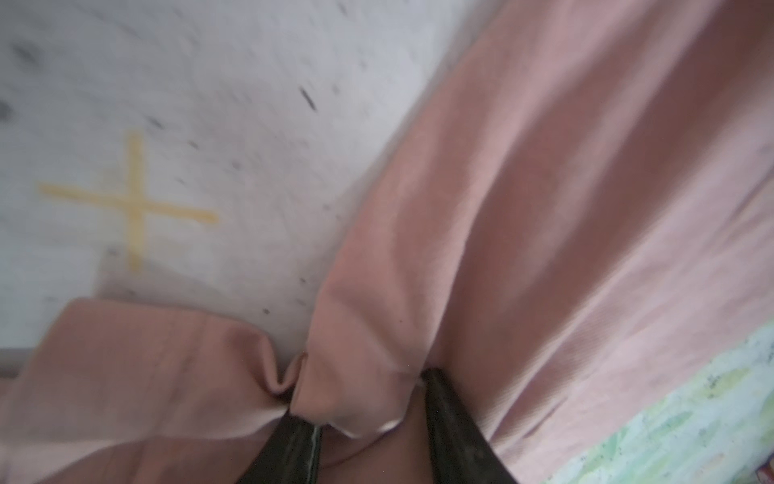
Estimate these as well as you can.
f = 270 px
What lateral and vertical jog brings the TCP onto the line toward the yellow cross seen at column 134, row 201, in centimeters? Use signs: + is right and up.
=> -5, 7
